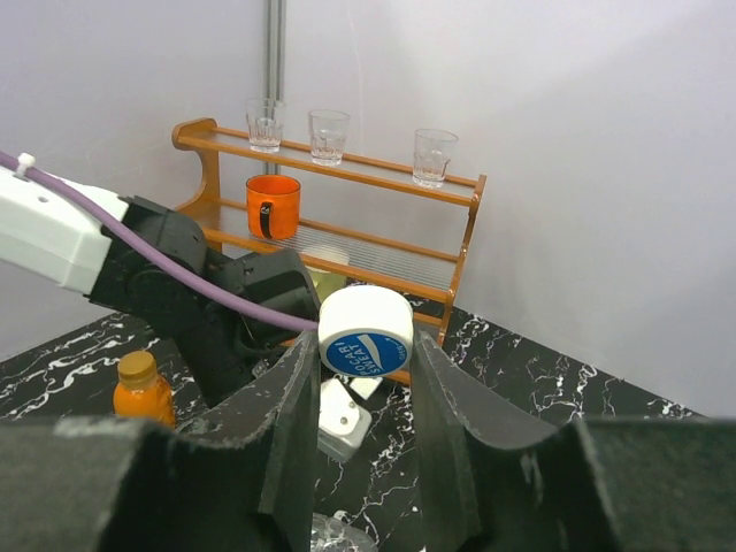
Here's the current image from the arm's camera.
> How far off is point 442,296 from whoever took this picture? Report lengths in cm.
65.2
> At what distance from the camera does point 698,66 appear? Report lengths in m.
0.580
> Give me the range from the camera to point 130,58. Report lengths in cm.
70.2
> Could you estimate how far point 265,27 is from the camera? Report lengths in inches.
34.9
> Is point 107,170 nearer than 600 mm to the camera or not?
no
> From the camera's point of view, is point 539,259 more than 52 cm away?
yes
